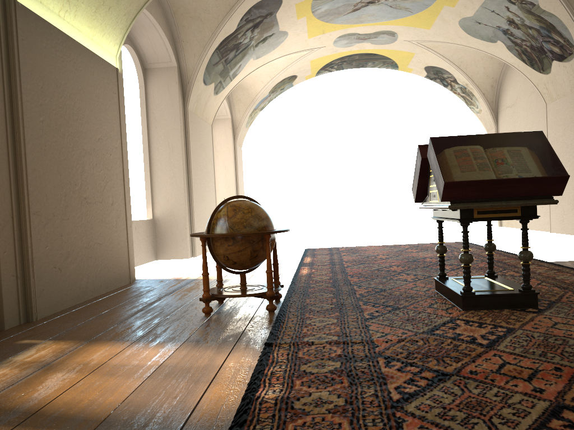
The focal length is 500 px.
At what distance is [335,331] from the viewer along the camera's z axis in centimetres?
483

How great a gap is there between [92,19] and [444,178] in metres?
6.26

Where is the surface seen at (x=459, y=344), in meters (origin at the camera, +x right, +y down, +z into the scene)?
(1.45, 1.00, 4.16)

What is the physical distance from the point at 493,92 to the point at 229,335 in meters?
19.1

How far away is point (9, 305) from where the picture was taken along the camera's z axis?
5.86 m

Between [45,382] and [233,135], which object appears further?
[233,135]

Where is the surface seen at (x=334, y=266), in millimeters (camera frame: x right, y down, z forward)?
(959, 839, 9950)

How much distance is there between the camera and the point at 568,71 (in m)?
14.2

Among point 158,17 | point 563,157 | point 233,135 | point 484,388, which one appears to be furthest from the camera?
point 233,135

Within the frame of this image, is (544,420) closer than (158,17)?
Yes

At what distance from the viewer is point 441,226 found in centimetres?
660

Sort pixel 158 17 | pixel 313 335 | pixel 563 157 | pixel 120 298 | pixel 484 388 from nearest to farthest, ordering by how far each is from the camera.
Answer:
pixel 484 388 → pixel 313 335 → pixel 120 298 → pixel 158 17 → pixel 563 157

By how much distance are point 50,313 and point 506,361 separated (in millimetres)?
5553

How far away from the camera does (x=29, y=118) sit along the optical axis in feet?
20.7

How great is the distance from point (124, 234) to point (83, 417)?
6299mm

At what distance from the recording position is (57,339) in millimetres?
5175

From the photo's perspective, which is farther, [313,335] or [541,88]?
[541,88]

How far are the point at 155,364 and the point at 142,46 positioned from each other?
10847mm

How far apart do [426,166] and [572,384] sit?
3.58 meters

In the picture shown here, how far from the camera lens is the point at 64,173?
279 inches

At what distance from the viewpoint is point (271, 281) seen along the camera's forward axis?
5963 millimetres

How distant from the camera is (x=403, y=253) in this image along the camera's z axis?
11891 millimetres

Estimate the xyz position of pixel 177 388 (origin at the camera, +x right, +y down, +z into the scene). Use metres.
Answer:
(-0.78, 1.17, 3.54)
